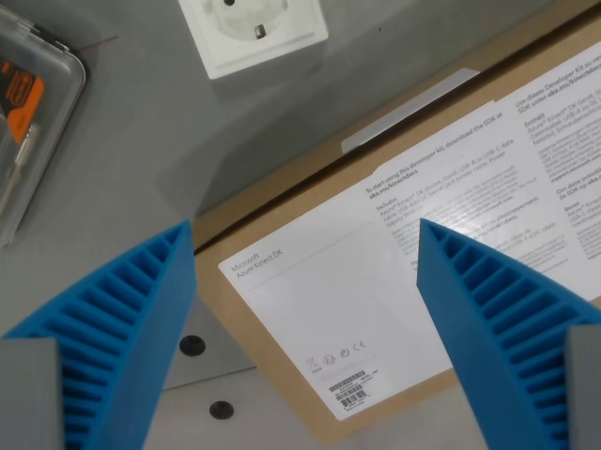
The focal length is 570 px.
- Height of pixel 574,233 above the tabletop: 62 mm
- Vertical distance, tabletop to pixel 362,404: 63 mm
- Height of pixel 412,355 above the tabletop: 63 mm
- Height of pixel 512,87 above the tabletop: 61 mm
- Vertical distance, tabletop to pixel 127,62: 0 mm
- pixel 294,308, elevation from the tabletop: 62 mm
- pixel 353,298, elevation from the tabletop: 63 mm
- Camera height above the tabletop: 327 mm
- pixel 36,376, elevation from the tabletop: 257 mm
